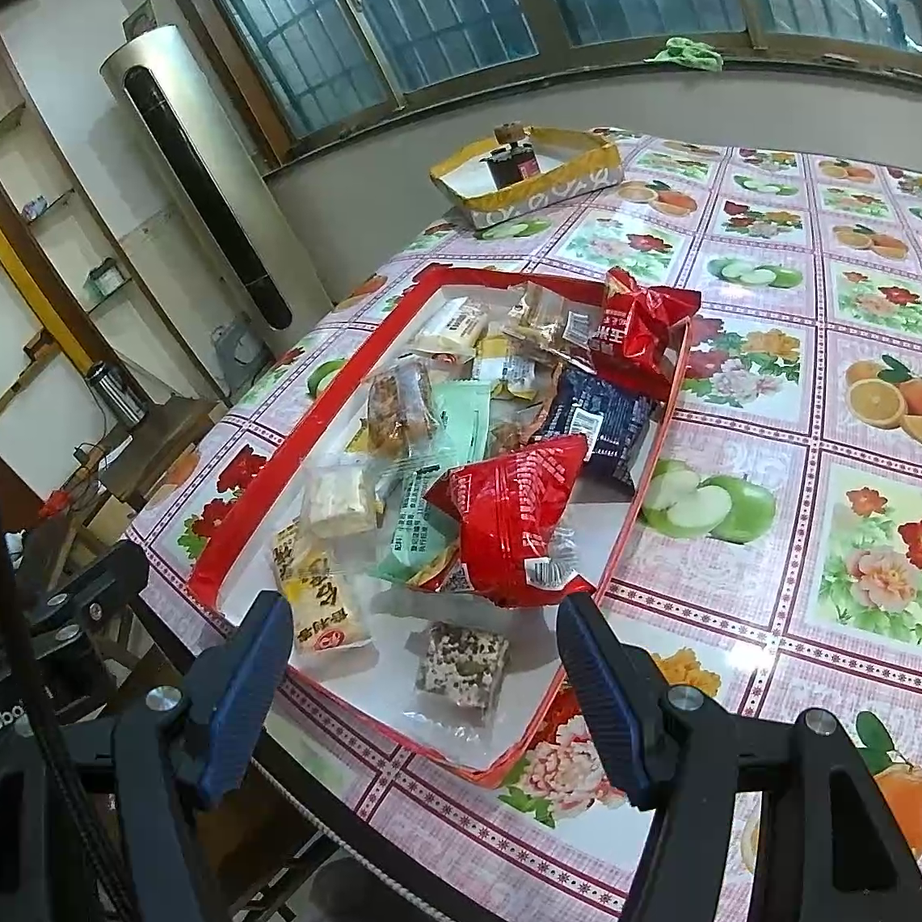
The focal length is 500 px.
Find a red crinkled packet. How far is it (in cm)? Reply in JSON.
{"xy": [508, 503], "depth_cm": 17.6}
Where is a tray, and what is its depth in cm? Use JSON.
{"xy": [369, 679], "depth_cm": 21.1}
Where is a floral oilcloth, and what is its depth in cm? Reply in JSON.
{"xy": [809, 609], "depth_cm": 16.2}
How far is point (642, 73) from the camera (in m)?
0.90
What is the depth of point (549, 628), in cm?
19.9
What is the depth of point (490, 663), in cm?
18.2
